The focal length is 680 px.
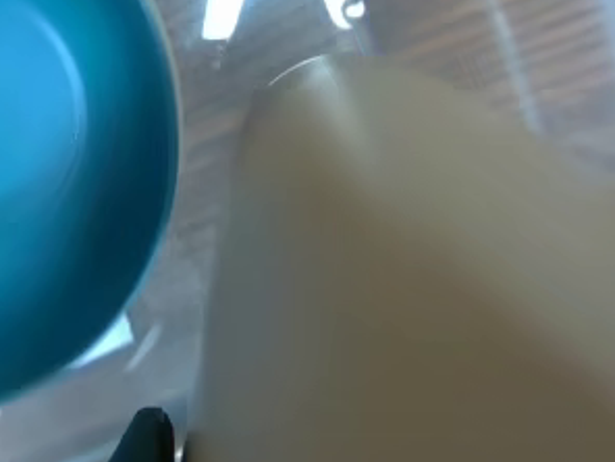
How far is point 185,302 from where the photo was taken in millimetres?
291

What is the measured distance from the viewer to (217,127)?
10.74 inches

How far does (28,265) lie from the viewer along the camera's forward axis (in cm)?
23.2

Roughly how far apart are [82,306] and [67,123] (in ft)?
0.232

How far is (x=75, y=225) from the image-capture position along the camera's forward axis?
232 mm

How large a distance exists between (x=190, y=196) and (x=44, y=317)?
0.292 ft

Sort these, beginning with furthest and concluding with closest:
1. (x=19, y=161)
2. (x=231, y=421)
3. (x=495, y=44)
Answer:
(x=495, y=44), (x=19, y=161), (x=231, y=421)

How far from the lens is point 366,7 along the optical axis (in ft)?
0.882

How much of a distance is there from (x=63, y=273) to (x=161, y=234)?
0.183ft

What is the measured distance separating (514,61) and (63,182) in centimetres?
18.4

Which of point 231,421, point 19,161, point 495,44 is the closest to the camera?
point 231,421

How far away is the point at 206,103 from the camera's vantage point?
27.0cm

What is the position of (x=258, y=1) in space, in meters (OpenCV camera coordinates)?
(-0.020, -0.090, 0.262)

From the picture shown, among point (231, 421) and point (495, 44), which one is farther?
point (495, 44)

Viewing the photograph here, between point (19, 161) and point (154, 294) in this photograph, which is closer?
point (19, 161)

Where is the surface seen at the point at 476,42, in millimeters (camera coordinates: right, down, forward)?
(66, -75, 279)

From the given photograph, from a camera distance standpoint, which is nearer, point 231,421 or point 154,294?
point 231,421

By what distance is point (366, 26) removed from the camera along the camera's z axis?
27.1cm

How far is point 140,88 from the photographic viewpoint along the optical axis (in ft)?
0.672

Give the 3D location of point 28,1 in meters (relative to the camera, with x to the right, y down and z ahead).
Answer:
(-0.096, -0.079, 0.217)

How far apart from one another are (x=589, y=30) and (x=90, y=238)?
0.690 ft

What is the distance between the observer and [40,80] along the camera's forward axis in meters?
0.226

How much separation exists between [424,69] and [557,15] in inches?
2.16
